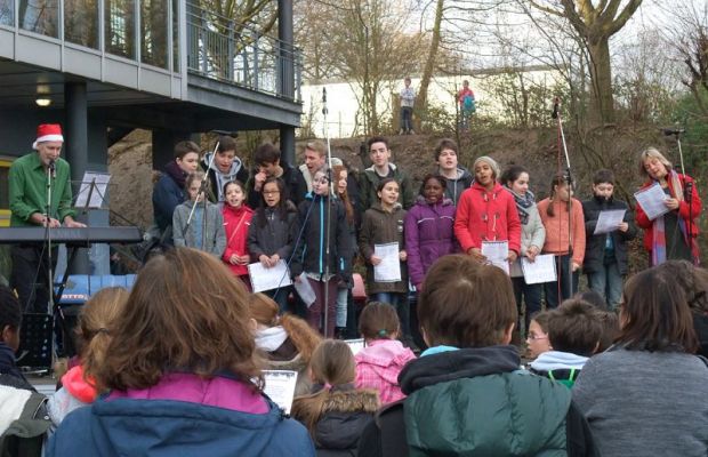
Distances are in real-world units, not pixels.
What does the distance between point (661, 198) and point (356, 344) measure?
5.10m

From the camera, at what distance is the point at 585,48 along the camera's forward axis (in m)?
21.0

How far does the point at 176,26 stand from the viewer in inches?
742

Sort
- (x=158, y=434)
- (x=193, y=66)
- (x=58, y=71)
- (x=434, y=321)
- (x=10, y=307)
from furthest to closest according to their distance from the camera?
(x=193, y=66) → (x=58, y=71) → (x=10, y=307) → (x=434, y=321) → (x=158, y=434)

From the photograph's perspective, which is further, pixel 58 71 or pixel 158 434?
pixel 58 71

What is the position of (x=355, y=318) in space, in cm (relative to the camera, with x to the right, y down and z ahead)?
(2, 95, 1191)

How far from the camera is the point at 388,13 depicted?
98.9 ft

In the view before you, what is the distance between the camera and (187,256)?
2.72m

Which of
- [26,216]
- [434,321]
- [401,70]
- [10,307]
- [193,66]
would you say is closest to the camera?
[434,321]

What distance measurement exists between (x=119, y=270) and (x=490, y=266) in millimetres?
13693

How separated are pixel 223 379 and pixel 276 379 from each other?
2.48 metres

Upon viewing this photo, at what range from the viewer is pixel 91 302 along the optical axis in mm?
4449

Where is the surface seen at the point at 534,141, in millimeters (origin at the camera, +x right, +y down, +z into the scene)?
(3940, -1902, 24438)

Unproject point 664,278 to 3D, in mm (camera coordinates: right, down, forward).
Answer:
(1114, 179, 4035)

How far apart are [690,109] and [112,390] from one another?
19891mm

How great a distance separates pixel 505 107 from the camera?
82.2 feet

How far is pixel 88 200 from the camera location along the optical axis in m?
11.9

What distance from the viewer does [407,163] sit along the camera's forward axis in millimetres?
26125

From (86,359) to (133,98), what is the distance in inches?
601

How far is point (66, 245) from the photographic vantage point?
9.14 m

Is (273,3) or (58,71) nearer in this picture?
(58,71)

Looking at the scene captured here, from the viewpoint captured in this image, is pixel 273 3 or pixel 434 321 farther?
pixel 273 3

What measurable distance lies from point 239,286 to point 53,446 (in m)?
0.58
